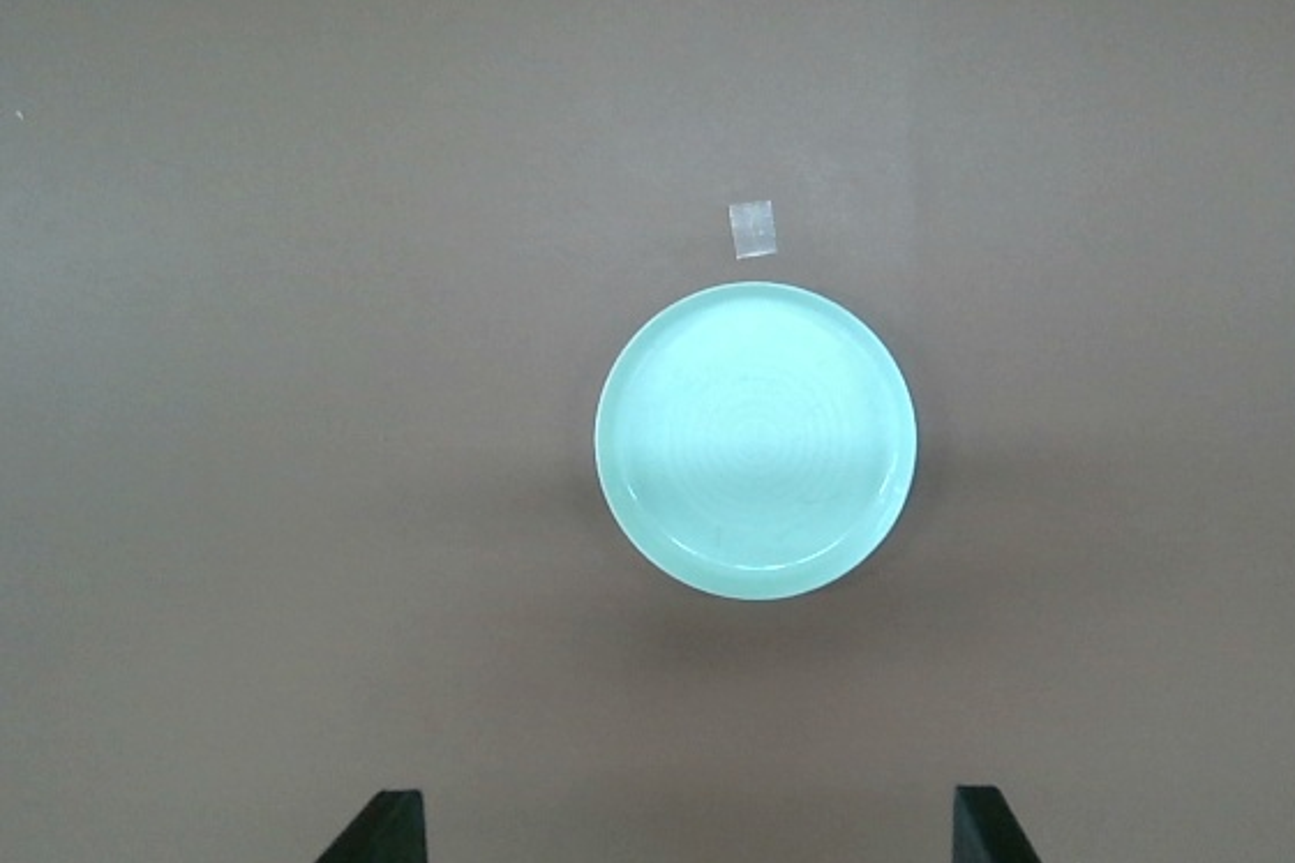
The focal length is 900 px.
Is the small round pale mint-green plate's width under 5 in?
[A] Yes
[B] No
B
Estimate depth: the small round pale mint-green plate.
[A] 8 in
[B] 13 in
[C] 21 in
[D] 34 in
C
